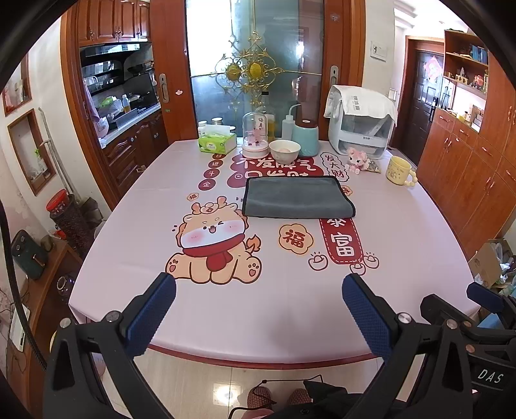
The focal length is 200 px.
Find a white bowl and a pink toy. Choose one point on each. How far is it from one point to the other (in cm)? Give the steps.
White bowl: pixel (284, 151), depth ≈ 68.3 cm
Pink toy: pixel (357, 160), depth ≈ 63.3 cm
Offset in the image plane ≈ 26.6 cm
Depth offset = 68.3 - 63.3 = 5.0 cm
Straight-line distance = √(offset in the image plane² + depth offset²) = √(26.6² + 5.0²) = 27.1 cm
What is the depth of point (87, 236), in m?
1.16
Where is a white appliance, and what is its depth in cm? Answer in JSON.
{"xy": [361, 126], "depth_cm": 66.0}
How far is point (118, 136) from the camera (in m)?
1.24
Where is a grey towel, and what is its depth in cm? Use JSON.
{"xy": [297, 197], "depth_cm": 53.4}
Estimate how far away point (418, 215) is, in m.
0.50
